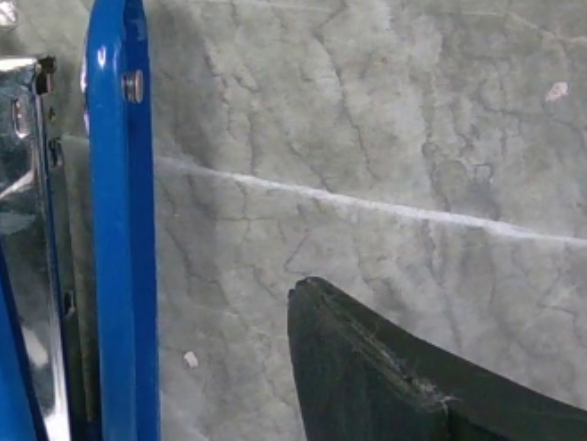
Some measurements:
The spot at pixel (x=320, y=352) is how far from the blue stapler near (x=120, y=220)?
50 millimeters

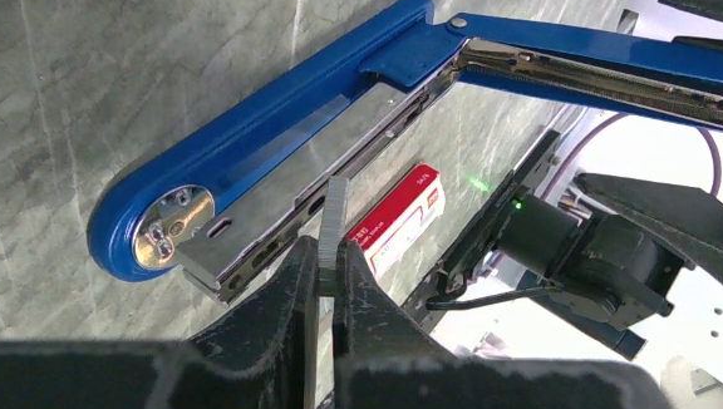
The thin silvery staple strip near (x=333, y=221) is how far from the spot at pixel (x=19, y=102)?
76 millimeters

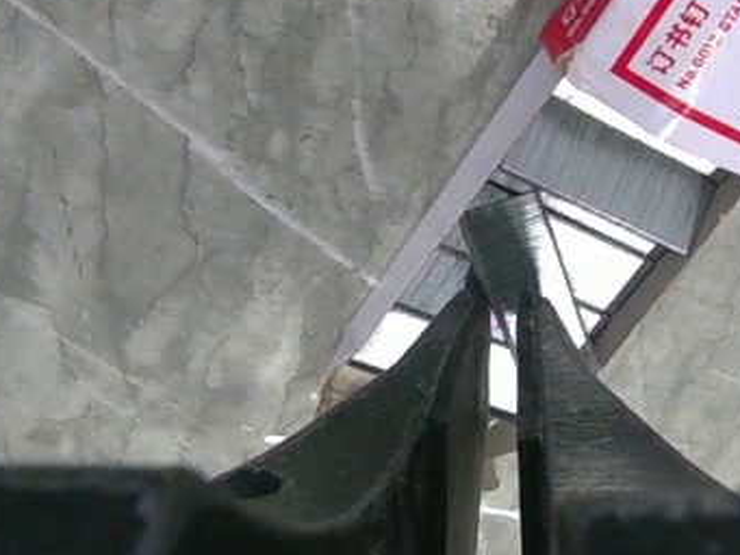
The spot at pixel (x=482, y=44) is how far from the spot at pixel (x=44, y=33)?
58 millimeters

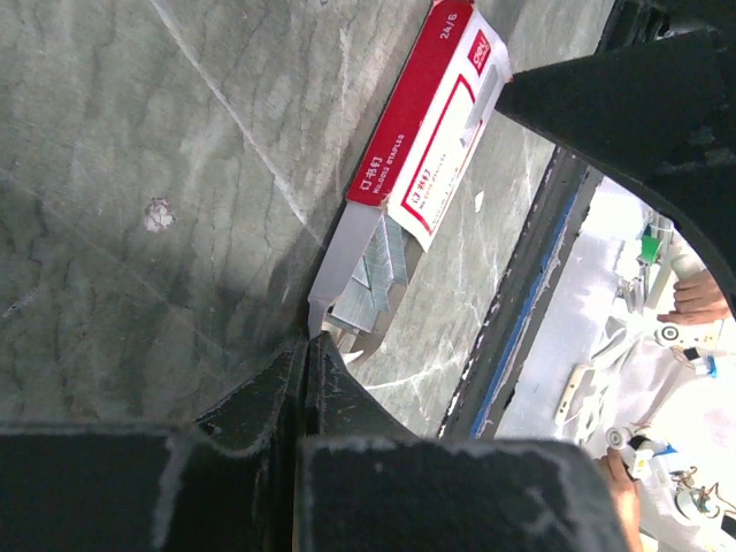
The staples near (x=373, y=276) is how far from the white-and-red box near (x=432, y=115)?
51 millimeters

